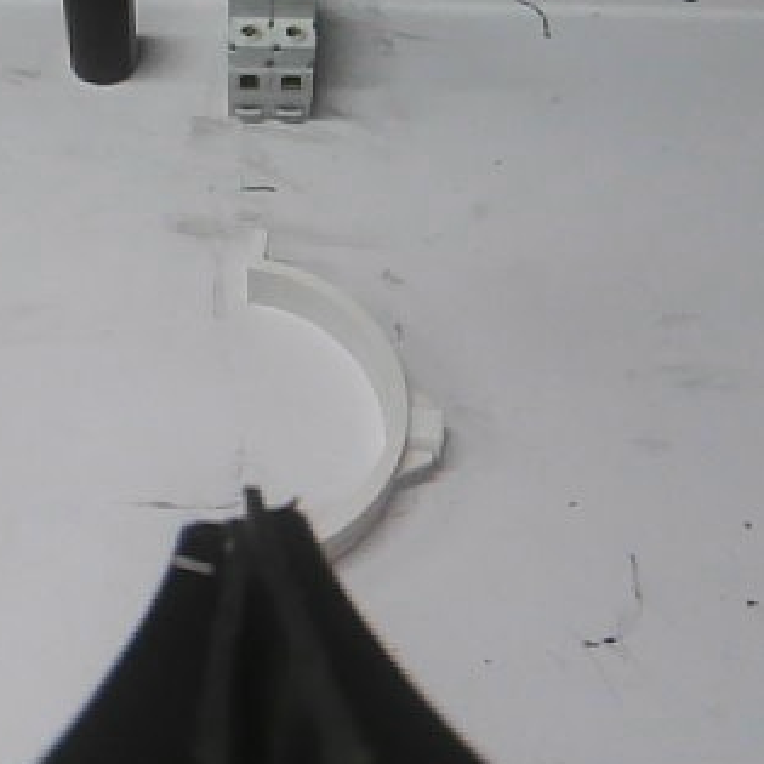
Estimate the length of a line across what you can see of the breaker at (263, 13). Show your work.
True size ≈ 3.5 cm
Edge pixels: (229, 13), (316, 13)
Size in pixels = 316 - 229 = 87 px
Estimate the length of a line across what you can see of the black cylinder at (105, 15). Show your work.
True size ≈ 2.8 cm
Edge pixels: (66, 18), (134, 14)
Size in pixels = sqrt((134 - 66)^2 + (18 - 14)^2) = 68 px
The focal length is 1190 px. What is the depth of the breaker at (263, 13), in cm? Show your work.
Distance = focal length * true size / size in pixels = 1190 * 3.5 / 87 = 47.9 cm
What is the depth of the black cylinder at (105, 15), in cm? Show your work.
Distance = focal length * true size / size in pixels = 1190 * 2.8 / 68 = 49.0 cm
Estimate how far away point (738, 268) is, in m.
0.46
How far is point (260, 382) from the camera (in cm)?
42.7
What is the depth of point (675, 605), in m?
0.37
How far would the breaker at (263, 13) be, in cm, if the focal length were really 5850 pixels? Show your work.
Distance = focal length * true size / size in pixels = 5850 * 3.5 / 87 = 235.3 cm
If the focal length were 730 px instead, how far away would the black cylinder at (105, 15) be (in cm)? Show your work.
Distance = focal length * true size / size in pixels = 730 * 2.8 / 68 = 30.1 cm
